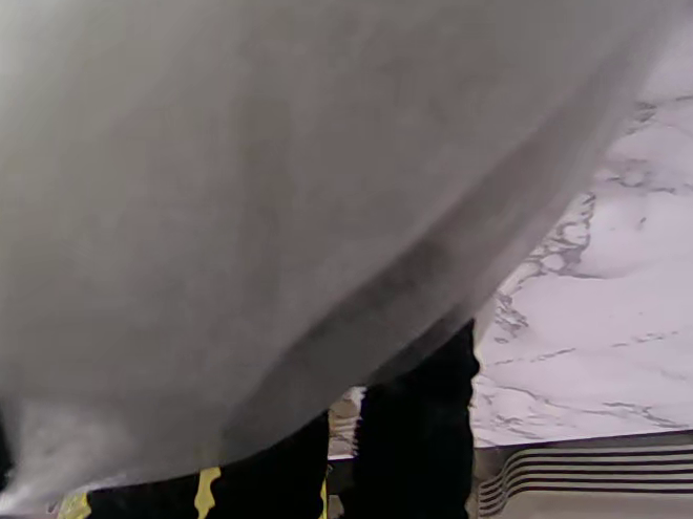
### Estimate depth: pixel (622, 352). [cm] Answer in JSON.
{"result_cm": 29.3}

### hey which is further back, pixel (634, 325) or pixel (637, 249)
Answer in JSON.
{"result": "pixel (634, 325)"}

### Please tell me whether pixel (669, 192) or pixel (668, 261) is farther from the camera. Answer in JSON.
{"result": "pixel (668, 261)"}

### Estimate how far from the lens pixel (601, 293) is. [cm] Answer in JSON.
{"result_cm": 24.9}

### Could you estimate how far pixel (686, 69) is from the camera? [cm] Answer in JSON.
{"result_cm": 15.8}

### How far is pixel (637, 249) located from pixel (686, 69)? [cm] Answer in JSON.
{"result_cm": 8.0}

